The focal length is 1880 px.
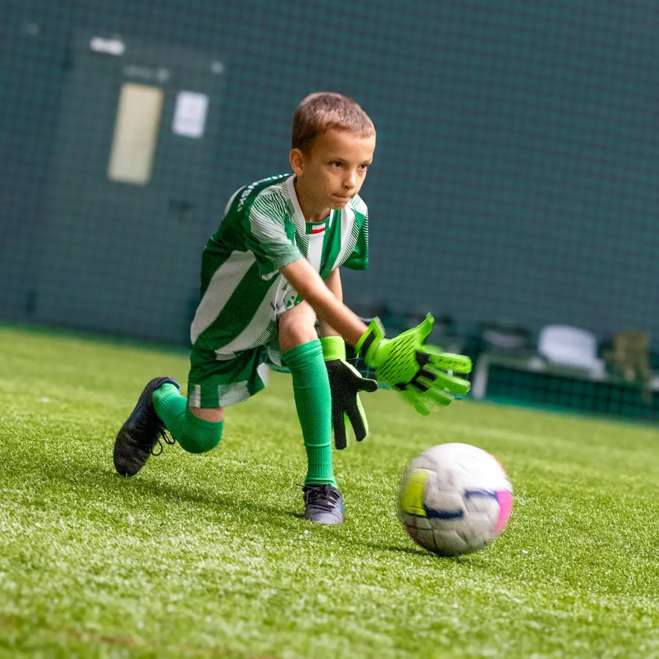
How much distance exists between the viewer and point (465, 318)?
840 inches

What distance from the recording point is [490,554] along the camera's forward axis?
3.91 metres

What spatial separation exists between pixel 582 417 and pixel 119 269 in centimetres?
583

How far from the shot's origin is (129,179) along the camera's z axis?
20.4m

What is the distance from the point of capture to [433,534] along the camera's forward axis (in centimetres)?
375

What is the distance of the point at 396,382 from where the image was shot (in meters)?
4.03

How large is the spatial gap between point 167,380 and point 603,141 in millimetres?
16766

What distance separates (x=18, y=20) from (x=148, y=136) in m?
1.92

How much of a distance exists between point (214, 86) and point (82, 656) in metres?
18.9

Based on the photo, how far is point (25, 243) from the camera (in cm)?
2044

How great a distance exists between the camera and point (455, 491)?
12.5 ft

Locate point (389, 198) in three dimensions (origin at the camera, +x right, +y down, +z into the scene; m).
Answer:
(0.68, -1.49, 21.39)

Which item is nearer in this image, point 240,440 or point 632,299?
point 240,440

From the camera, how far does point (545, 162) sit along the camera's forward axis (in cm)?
2142

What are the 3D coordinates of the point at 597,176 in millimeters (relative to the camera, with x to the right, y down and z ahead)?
(3043, -1738, 21422)

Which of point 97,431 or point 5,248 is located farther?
point 5,248

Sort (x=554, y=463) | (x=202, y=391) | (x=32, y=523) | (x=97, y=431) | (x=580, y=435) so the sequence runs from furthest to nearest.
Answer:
1. (x=580, y=435)
2. (x=554, y=463)
3. (x=97, y=431)
4. (x=202, y=391)
5. (x=32, y=523)

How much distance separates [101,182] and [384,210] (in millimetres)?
3265

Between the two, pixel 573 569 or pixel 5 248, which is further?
pixel 5 248

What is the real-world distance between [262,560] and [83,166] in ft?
56.9

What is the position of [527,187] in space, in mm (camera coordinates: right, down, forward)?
(2257, -1624, 21469)

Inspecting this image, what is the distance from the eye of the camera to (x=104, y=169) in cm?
2030

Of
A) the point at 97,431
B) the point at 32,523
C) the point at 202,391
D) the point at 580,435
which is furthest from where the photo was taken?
the point at 580,435
